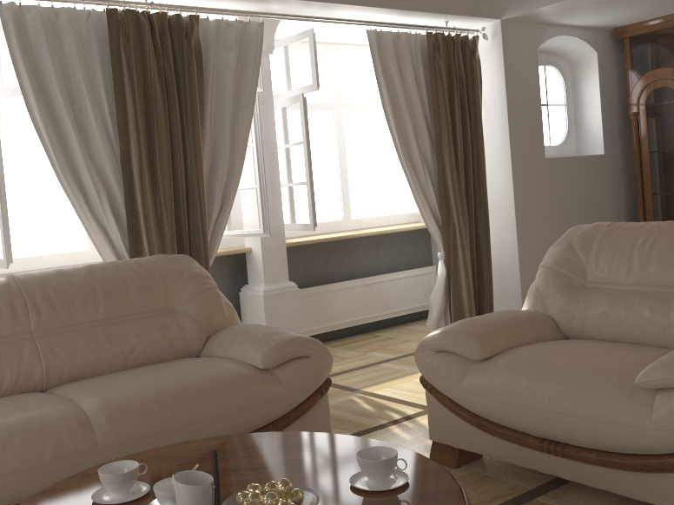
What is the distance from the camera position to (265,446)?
2314 mm

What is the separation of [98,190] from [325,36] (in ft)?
8.18

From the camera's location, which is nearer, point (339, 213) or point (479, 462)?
point (479, 462)

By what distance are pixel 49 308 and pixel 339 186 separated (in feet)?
10.9

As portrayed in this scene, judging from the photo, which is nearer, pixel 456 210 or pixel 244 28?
pixel 244 28

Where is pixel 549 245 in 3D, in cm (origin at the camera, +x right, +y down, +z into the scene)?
(166, -6, 612)

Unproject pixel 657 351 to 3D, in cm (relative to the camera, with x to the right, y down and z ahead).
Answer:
(113, 35, 279)

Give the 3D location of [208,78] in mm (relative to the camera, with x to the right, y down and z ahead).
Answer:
(-742, -1008, 4395)

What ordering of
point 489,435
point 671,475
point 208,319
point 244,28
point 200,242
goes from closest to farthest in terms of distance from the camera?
point 671,475
point 489,435
point 208,319
point 200,242
point 244,28

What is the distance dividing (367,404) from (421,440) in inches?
25.9

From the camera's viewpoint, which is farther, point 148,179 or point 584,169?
point 584,169

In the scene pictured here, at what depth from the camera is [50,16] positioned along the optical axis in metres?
3.85

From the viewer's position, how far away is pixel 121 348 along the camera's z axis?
3197 millimetres

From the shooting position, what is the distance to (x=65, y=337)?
10.2 feet

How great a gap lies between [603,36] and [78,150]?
15.3ft

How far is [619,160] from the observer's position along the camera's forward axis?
6726 millimetres

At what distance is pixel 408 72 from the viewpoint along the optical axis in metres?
5.41

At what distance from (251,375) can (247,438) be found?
25.6 inches

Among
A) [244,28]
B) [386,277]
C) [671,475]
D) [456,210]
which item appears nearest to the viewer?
[671,475]

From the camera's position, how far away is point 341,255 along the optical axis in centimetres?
598

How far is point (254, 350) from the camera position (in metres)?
3.15

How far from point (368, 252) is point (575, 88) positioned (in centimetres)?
237

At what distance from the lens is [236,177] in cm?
454
